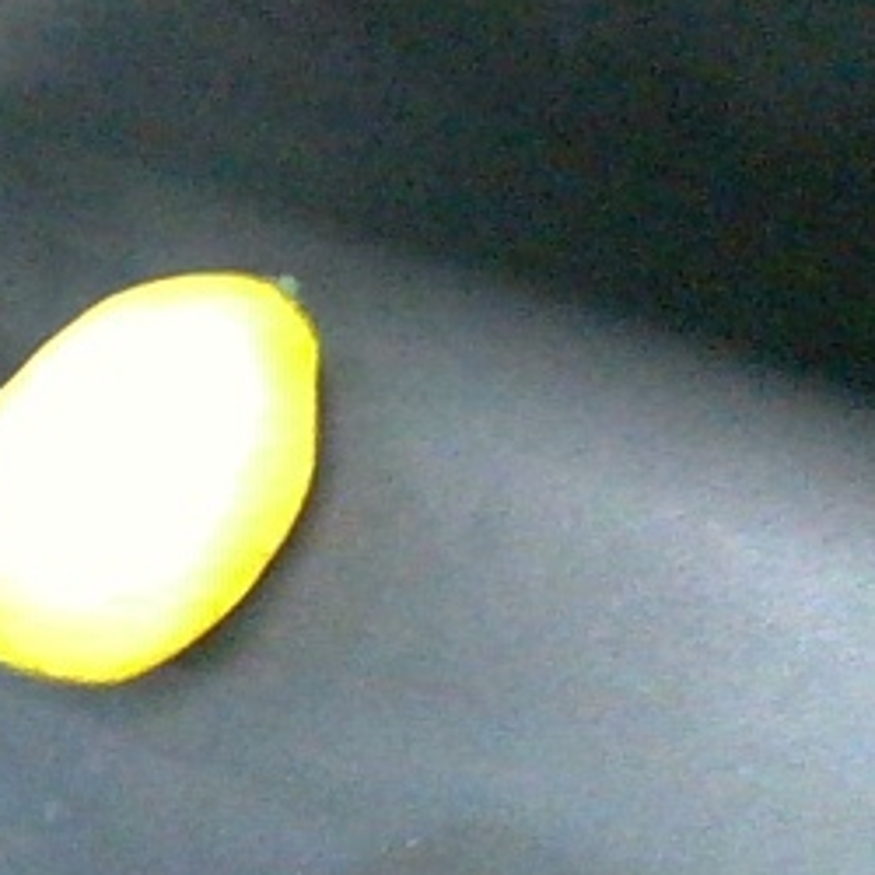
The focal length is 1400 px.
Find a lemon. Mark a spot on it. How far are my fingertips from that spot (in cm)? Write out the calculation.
Where the fingertips would meet: pixel (511, 712), depth: about 10.0 cm
Lemon: pixel (127, 484), depth: about 23.6 cm
Ahead = object depth - fingertip depth = 23.6 - 10.0 = 13.6 cm
Right of the fingertips: about -5.4 cm
Down from the fingertips: about -0.8 cm
Total distance = sqrt(ahead^2 + right^2 + down^2) = sqrt(13.6^2 + (-5.4)^2 + (-0.8)^2) = 14.7 cm
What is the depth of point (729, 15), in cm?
29.1
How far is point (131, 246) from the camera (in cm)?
29.9
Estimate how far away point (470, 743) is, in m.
0.258
